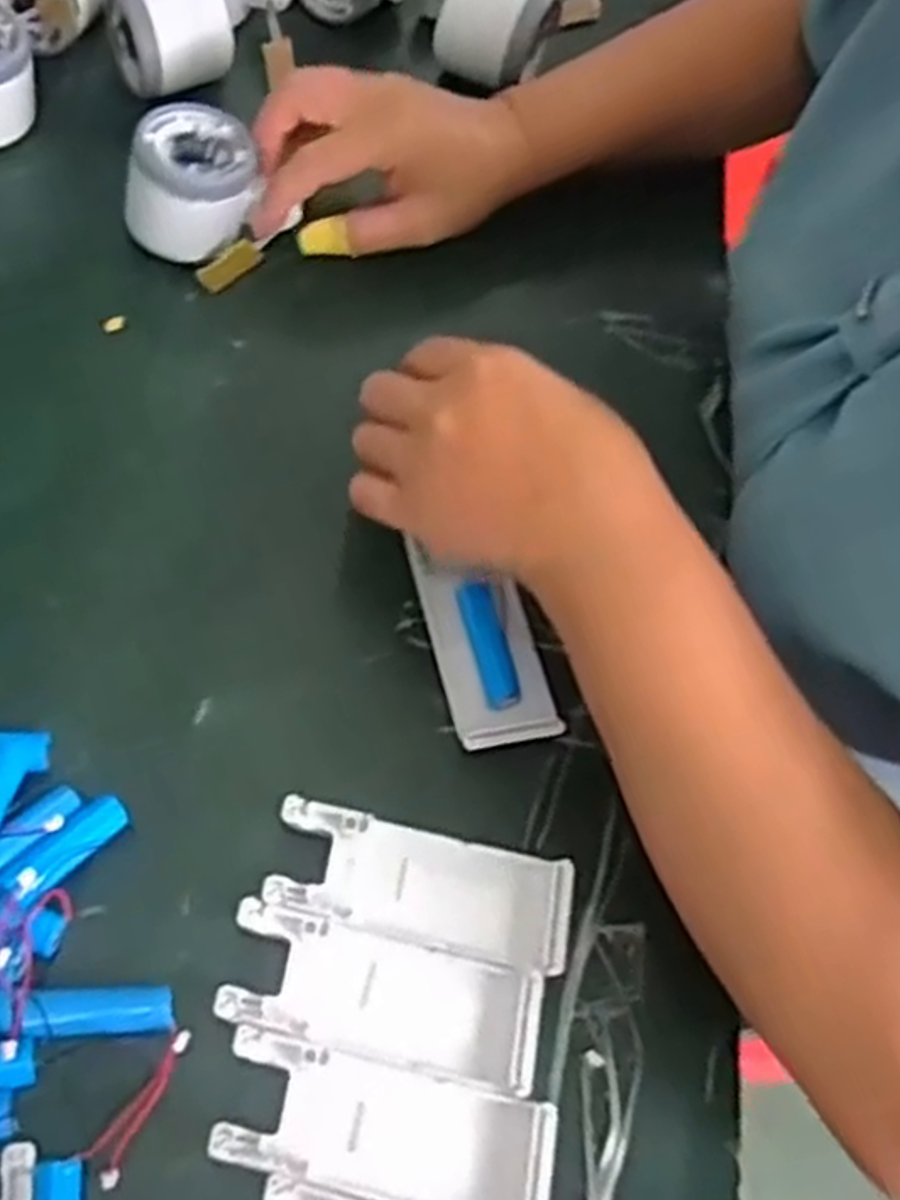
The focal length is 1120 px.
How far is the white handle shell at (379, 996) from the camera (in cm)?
37.6
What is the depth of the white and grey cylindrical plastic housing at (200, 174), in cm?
54.3
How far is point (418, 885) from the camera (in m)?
0.390
